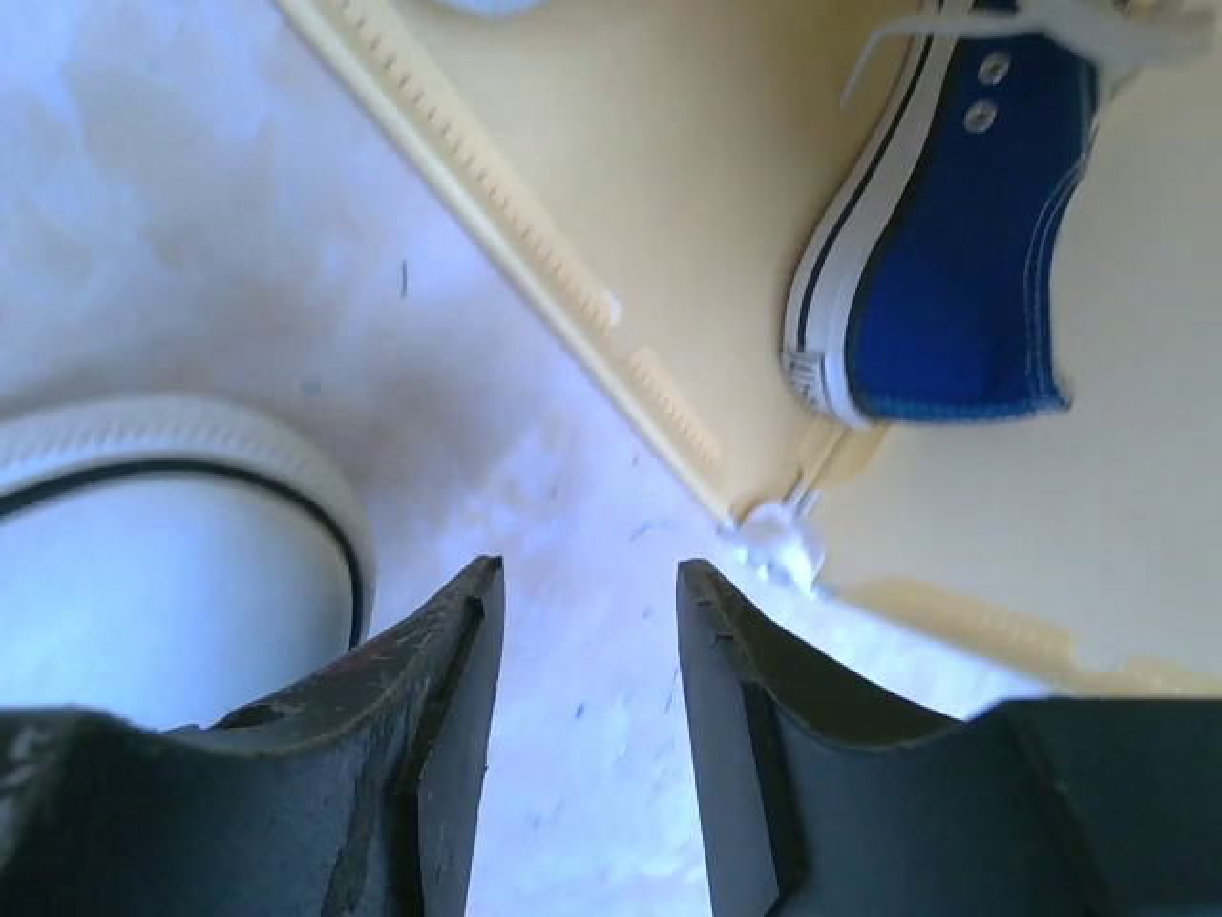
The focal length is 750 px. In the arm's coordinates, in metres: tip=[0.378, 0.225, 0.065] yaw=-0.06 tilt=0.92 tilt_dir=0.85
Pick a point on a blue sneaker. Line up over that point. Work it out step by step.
Blue sneaker: at (919, 297)
Going straight down, the gripper lands at: (474, 516)
Offset right in the image: about 0.114 m
Offset up in the image: about 0.056 m
Image right, in the arm's axes = (cos(yaw), sin(yaw)) = (cos(-0.06), sin(-0.06)) = (0.998, -0.060)
Image up, in the arm's axes = (-sin(yaw), cos(yaw)) = (0.060, 0.998)
Move = offset right * image right + offset up * image up = 0.114 * (0.998, -0.060) + 0.056 * (0.060, 0.998) = (0.117, 0.049) m
New position = tip + move = (0.378, 0.225) + (0.117, 0.049) = (0.495, 0.274) m
Distance to move = sqrt(0.117^2 + 0.049^2) = 0.127 m
Lined up before moving (within 0.02 m)? 0.127 >= 0.02, so no
